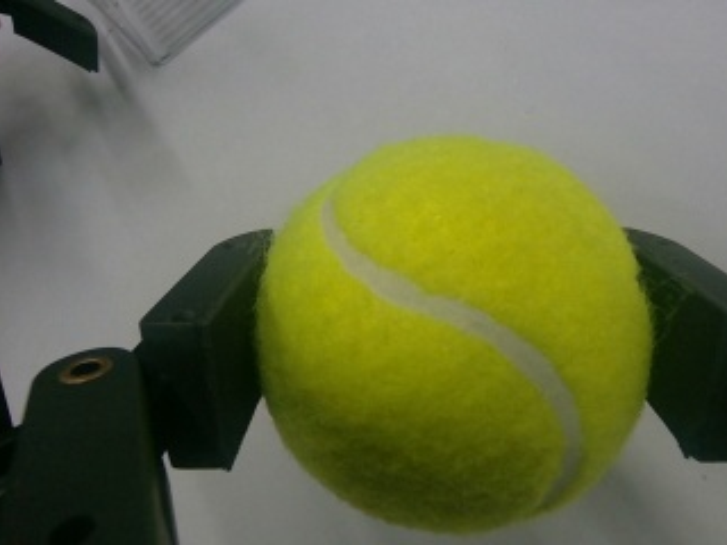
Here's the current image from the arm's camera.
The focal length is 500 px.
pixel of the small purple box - small purple box not found
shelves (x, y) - not found
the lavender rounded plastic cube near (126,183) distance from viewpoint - not in this picture
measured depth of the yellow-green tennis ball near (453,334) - 0.064 meters
